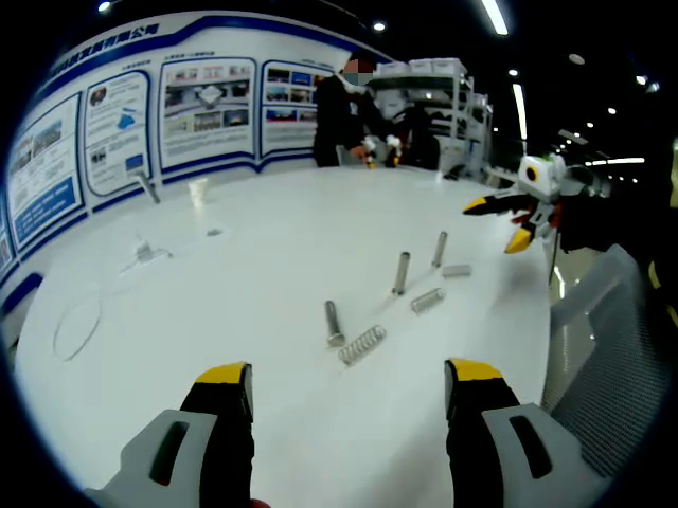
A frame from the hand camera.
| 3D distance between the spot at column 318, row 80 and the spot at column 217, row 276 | 268.1cm. |
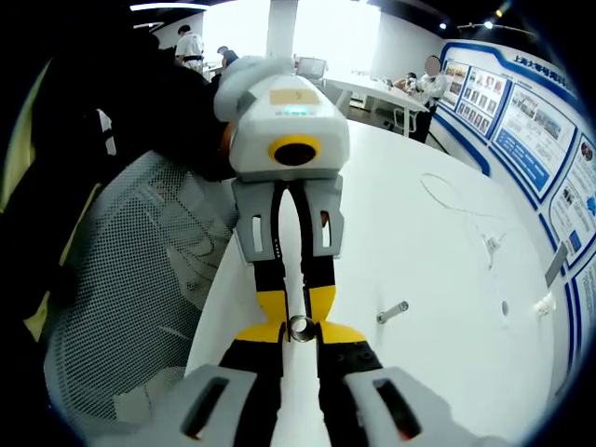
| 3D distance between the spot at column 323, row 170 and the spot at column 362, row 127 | 65.2cm. |
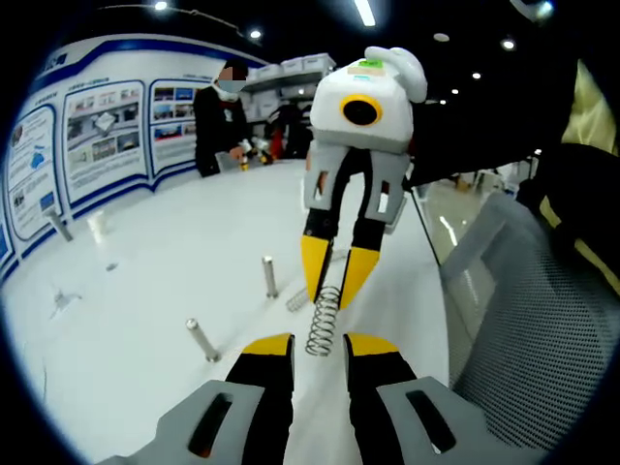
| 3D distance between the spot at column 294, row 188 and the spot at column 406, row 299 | 61.1cm. |
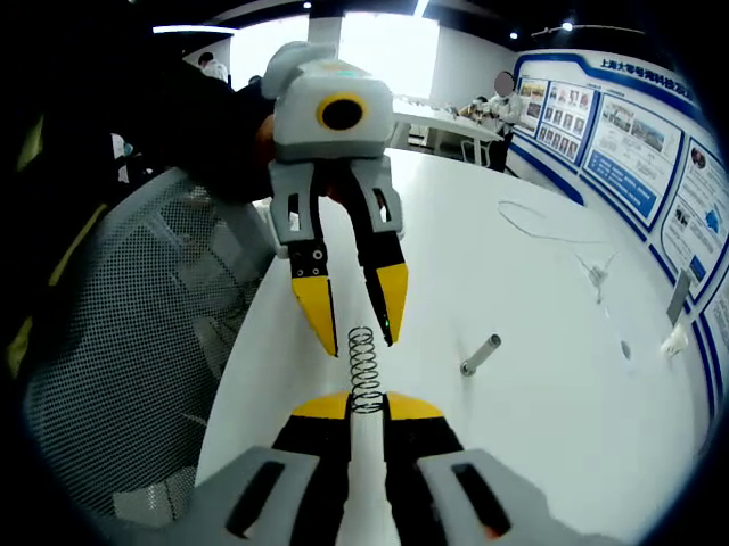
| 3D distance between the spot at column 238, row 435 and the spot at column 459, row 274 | 31.3cm. |
